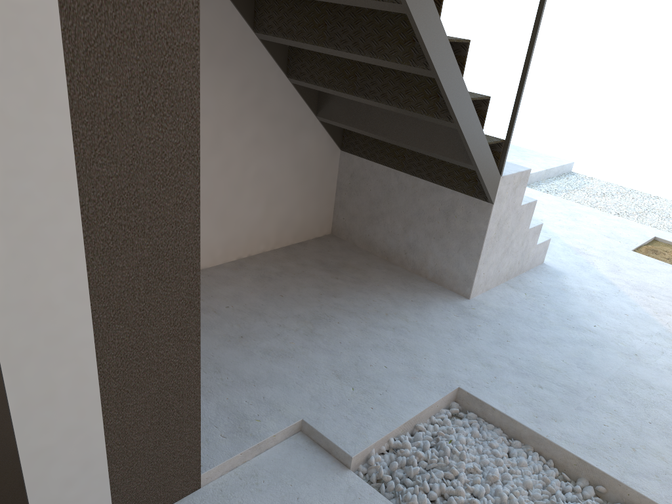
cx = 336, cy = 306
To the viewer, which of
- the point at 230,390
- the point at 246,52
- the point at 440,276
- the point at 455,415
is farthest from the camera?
the point at 440,276

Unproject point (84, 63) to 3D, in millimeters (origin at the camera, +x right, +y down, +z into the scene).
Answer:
(-504, -487, 1163)

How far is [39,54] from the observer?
3.60 feet

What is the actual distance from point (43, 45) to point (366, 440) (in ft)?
5.40

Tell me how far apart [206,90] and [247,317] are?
1.14 metres

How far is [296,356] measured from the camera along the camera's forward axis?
2662 mm

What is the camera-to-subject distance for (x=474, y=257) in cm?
327

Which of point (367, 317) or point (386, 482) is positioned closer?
point (386, 482)

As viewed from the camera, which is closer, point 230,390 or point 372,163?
point 230,390

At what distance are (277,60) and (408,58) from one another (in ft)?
3.35

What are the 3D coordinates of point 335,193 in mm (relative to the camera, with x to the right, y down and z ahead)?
(-7, -756, 3884)

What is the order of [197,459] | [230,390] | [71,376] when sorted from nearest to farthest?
[71,376] < [197,459] < [230,390]

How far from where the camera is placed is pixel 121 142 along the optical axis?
1.29 meters

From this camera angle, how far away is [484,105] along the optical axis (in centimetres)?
270

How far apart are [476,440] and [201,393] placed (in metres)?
1.15

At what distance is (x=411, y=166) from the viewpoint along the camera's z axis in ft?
11.1

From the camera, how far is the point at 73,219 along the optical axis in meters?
1.28

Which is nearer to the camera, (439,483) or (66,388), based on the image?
(66,388)

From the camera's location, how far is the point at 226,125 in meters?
3.04

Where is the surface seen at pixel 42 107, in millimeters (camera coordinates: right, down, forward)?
(-578, -392, 1141)

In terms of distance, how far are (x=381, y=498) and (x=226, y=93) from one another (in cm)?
212

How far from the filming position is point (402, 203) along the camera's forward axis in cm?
351

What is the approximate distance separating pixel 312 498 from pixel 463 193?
1.92 metres
